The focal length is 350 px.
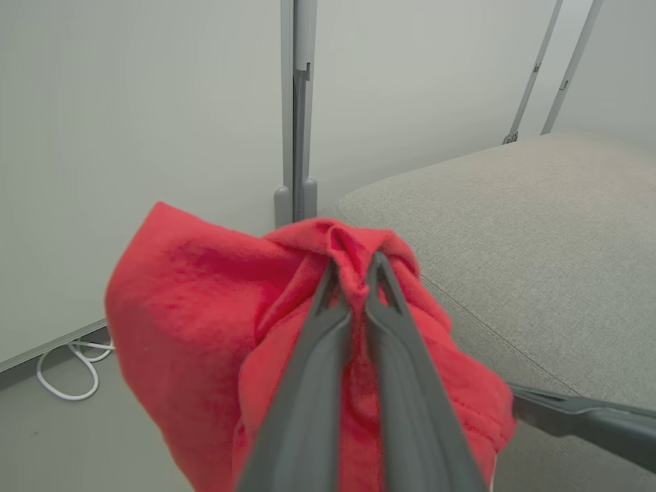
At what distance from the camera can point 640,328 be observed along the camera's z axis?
33.9cm

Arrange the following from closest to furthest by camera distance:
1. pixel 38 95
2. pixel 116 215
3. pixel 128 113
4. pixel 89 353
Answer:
pixel 38 95 < pixel 128 113 < pixel 116 215 < pixel 89 353

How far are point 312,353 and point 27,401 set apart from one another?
31.97 inches

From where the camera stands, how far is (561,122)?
1.226 m

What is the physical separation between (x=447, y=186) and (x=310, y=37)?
391 mm

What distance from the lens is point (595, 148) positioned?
80.3cm

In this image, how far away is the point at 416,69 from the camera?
85.9 centimetres

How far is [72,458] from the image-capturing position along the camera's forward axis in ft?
1.869

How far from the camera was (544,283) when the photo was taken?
0.388m

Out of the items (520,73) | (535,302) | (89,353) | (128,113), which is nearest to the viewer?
(535,302)

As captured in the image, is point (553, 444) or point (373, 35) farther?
point (373, 35)

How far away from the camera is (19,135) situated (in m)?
0.480

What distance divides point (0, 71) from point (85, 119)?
0.333 feet

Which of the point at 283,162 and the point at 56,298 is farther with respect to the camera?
the point at 283,162

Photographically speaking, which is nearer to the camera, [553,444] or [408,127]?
[553,444]

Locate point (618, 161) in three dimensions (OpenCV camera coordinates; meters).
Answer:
(0.676, -0.197, 0.716)

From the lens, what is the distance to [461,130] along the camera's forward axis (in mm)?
1141

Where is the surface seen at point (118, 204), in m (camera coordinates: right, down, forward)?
(-0.345, -0.069, 0.605)

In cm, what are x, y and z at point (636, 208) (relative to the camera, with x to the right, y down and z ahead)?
(53.8, -6.5, 53.3)

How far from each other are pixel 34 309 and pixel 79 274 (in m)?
0.086

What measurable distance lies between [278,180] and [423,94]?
49.0cm

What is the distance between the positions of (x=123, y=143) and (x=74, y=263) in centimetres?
21.9

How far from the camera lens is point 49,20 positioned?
439 mm
